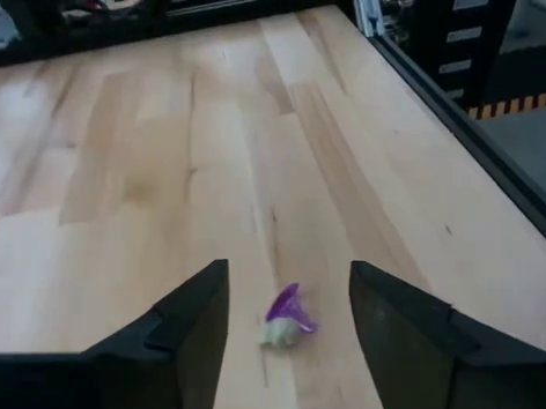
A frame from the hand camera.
**Question:** Is the gap between the fingertips and the tiny purple plastic funnel-shaped trinket smaller than 200 millimeters?
**Answer:** yes

